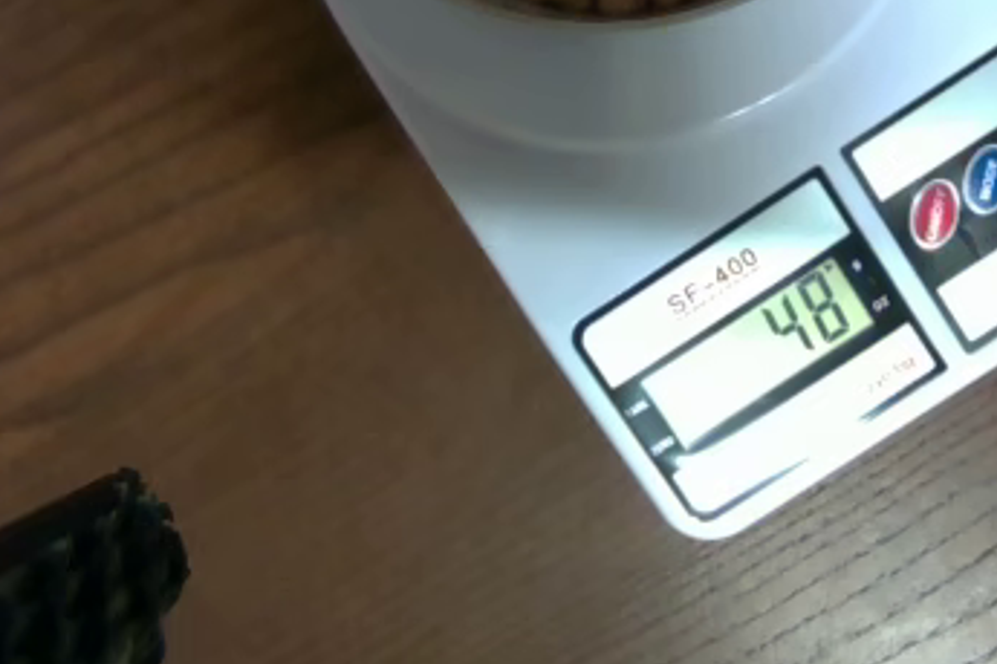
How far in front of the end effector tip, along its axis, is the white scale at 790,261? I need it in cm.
11.4 cm more.
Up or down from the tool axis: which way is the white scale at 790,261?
It's down in the gripper's frame.
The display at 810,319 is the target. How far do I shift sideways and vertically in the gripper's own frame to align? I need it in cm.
It's 4.2 cm right and 4.2 cm down.
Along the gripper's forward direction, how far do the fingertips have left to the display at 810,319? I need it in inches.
Something like 4.3 in.
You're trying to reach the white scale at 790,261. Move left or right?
Easy: right.
